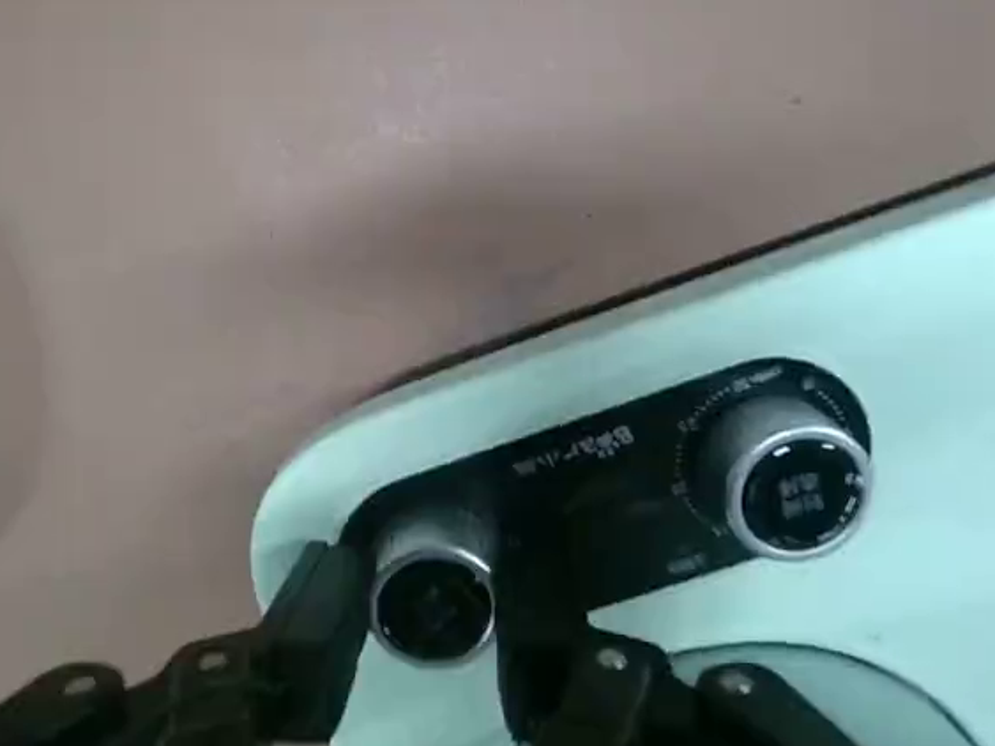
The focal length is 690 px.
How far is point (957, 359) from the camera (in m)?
0.158
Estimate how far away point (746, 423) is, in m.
0.151
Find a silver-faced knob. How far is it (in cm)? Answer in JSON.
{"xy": [432, 596], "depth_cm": 15.3}
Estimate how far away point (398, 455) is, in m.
0.165
